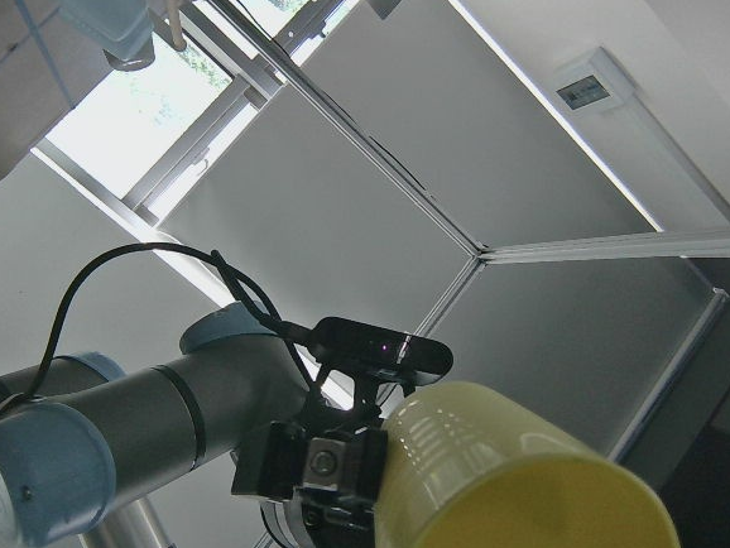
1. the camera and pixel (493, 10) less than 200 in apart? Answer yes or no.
yes
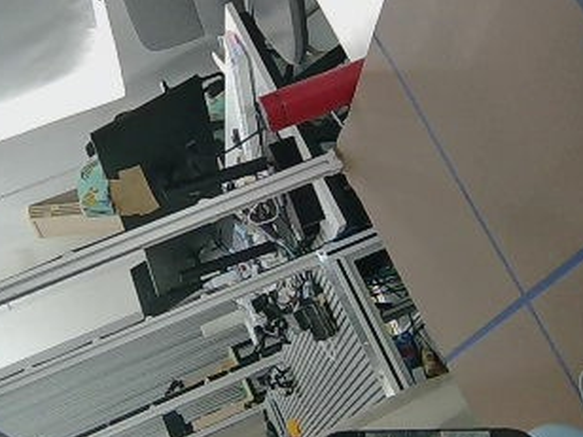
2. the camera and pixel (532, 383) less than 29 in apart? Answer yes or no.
no
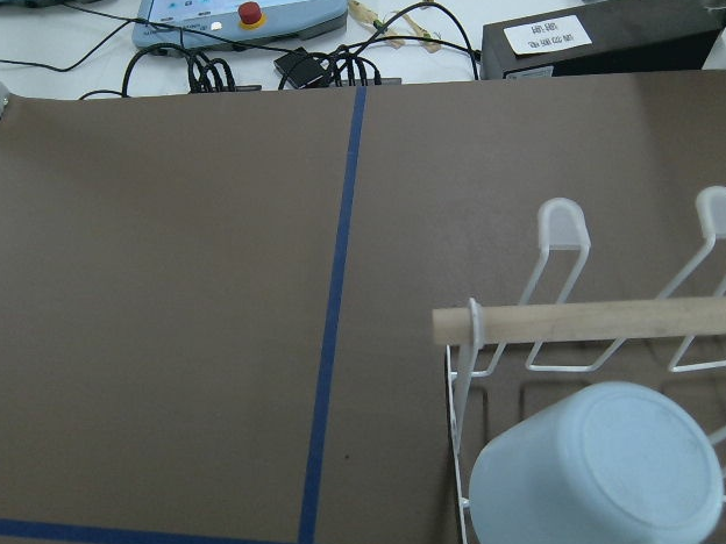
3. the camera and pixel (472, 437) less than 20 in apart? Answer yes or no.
yes
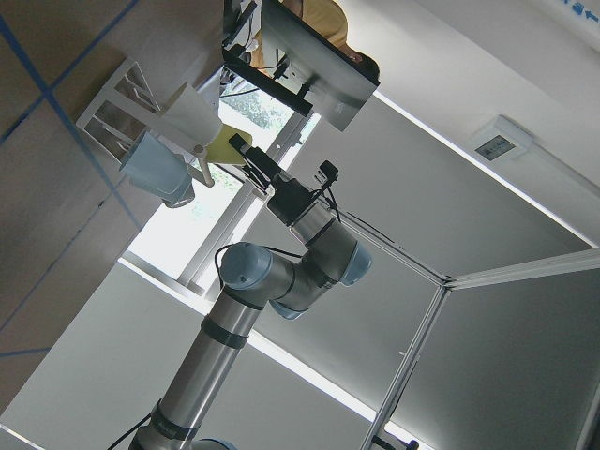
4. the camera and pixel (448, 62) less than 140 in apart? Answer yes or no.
yes
